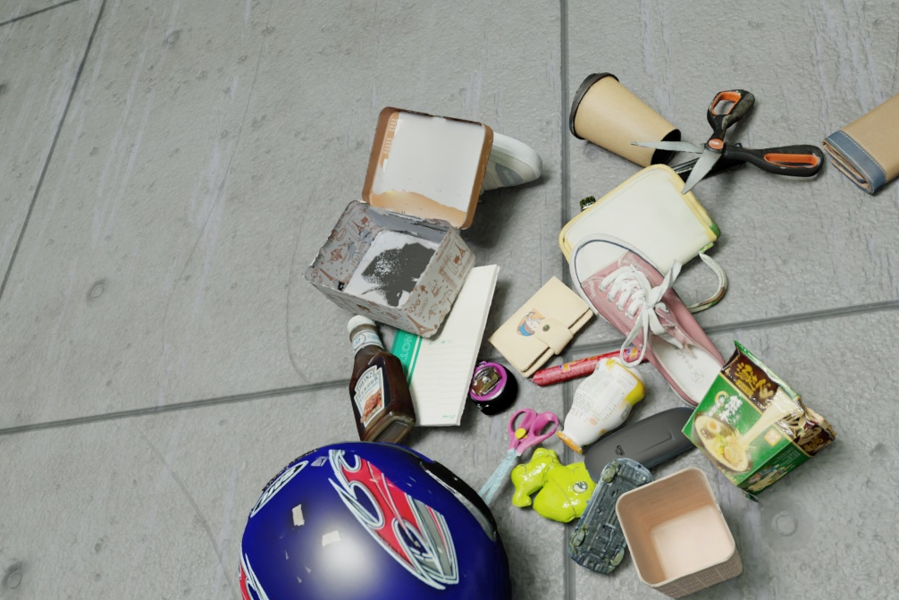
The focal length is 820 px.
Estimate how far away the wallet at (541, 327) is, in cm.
98.5
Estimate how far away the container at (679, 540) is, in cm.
77.8
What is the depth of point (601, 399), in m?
0.863
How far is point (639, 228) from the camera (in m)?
0.935
